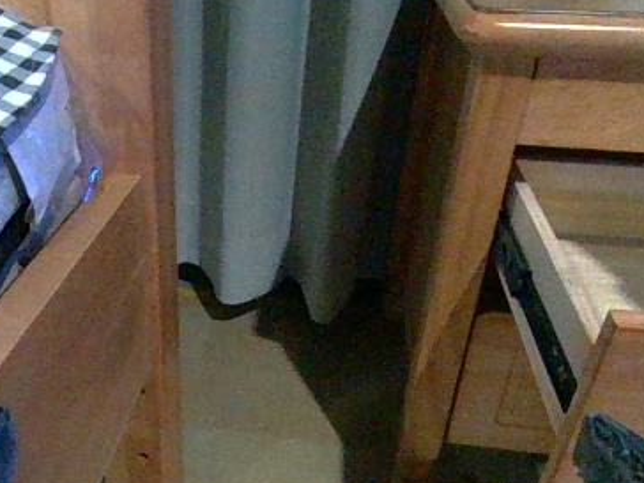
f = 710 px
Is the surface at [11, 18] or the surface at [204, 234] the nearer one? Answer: The surface at [11, 18]
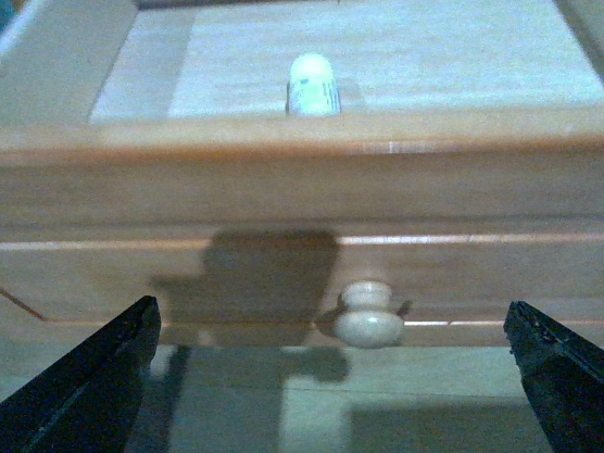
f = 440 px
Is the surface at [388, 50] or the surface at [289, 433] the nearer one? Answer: The surface at [388, 50]
